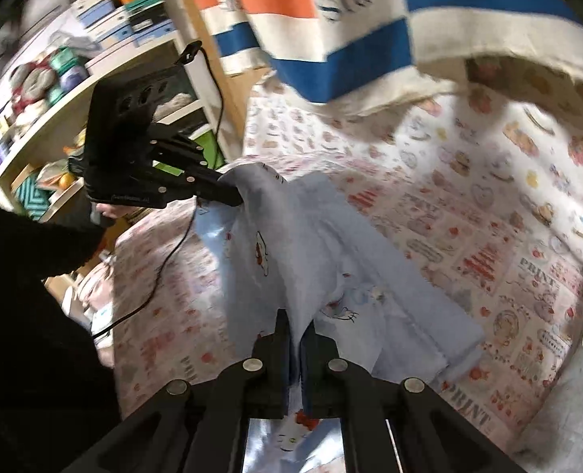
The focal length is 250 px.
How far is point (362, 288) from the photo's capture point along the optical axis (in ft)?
0.684

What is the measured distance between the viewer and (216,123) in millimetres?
1256

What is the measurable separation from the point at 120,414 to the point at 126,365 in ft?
0.226

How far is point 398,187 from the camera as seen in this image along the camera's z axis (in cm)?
32.0

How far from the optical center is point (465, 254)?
0.212 m

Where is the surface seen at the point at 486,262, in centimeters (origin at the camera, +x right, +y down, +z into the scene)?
(20.3, 2.3, 19.6)

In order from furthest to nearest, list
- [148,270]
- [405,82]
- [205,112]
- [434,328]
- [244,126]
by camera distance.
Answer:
[244,126], [205,112], [148,270], [405,82], [434,328]

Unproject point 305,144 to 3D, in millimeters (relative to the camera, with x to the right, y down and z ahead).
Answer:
(34, -234, 598)

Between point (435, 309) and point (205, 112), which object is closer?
point (435, 309)

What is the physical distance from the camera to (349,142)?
1.469 feet

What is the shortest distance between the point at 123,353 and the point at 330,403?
318mm

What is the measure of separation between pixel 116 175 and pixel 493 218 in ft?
1.326

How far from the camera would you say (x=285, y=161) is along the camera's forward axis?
0.501 m

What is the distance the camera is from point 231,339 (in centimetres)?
21.8

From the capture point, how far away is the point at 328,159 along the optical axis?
0.432m

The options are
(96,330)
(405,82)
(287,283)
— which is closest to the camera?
(287,283)

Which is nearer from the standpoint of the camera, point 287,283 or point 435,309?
point 287,283

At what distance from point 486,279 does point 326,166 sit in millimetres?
313

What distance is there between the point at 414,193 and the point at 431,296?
0.538ft

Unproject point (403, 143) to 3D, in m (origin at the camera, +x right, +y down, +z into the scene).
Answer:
(0.173, -0.148, 0.338)

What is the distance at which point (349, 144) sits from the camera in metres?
0.448

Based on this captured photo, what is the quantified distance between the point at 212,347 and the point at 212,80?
1434 millimetres

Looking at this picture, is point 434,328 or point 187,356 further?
point 187,356
